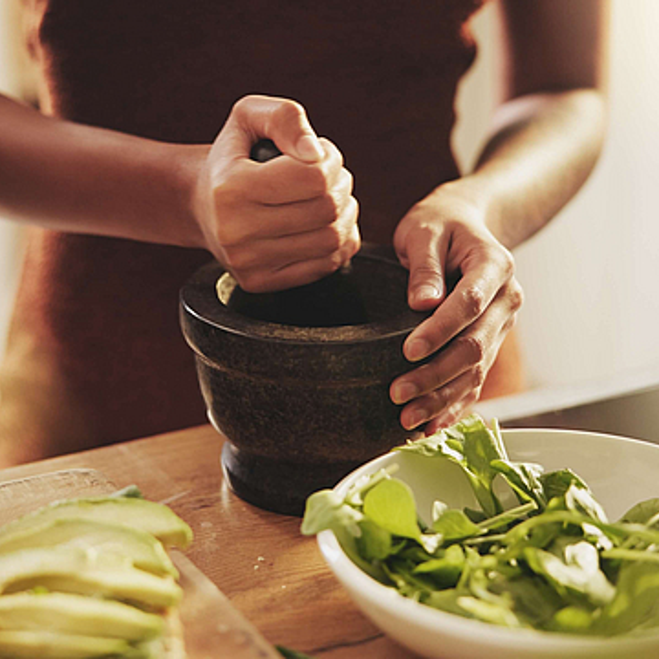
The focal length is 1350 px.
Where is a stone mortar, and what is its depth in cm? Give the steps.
Position in the image: (301, 374)
Edge pixels: (244, 498), (363, 246)
Span in the image = sqrt((363 - 244)^2 + (498 - 246)^2) = 279 px
Physical span: about 14.5 cm
Depth = focal length * physical span / span in the image = 1350 * 14.5 / 279 = 70.2 cm
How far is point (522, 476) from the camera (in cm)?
64.8
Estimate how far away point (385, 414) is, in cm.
69.6
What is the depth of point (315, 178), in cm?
71.5
